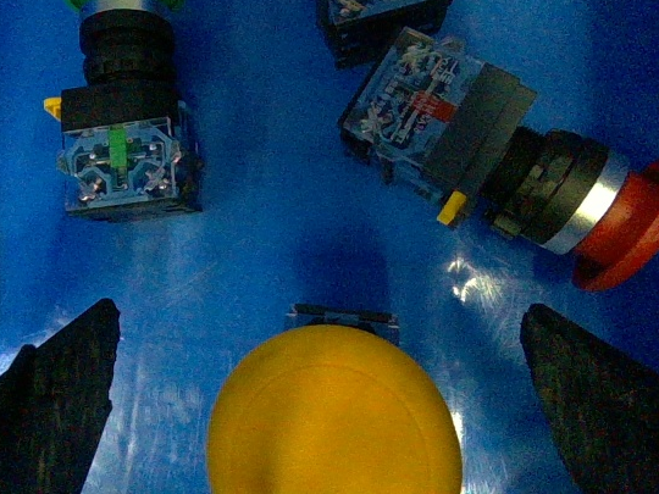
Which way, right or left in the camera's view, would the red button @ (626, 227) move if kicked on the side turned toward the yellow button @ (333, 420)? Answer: right
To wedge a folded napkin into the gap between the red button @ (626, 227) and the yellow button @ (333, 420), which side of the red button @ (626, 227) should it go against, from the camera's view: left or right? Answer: left
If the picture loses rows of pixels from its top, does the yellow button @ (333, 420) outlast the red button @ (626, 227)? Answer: yes
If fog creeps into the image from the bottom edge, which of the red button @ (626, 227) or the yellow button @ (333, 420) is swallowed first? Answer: the yellow button
